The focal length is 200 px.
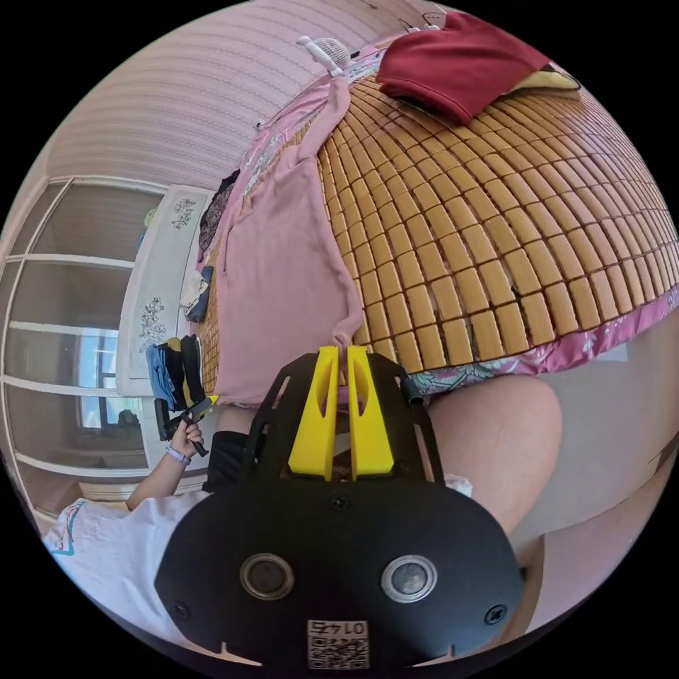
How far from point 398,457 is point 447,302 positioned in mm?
135

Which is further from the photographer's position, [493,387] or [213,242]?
[213,242]

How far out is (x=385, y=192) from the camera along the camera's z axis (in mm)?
189

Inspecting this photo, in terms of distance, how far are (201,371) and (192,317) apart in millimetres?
253

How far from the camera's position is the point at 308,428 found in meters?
0.07

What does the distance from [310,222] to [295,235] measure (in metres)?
0.04

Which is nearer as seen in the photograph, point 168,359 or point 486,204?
point 486,204

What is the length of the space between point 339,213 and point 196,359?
877 mm

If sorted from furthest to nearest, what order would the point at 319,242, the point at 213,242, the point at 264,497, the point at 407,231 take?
the point at 213,242 > the point at 319,242 > the point at 407,231 > the point at 264,497

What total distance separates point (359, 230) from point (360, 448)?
230mm

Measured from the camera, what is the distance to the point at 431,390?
182mm

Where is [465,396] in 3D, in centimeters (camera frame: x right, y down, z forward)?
(11.0, 4.4, 15.0)

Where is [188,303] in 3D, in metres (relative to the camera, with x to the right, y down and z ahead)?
(-0.691, -0.192, 0.736)

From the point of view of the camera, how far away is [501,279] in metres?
0.12

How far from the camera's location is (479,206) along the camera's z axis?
12.3 centimetres

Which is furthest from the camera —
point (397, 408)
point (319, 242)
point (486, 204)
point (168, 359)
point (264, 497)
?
point (168, 359)

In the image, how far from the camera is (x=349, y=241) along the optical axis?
0.22 m

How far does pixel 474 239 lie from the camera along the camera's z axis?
0.13m

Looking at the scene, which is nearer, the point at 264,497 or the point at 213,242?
the point at 264,497

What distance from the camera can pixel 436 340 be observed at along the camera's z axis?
154mm

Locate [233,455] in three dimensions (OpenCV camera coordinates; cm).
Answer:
(-25.0, 25.6, 38.2)

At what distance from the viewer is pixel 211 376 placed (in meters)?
0.63

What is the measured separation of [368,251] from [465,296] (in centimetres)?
11.5
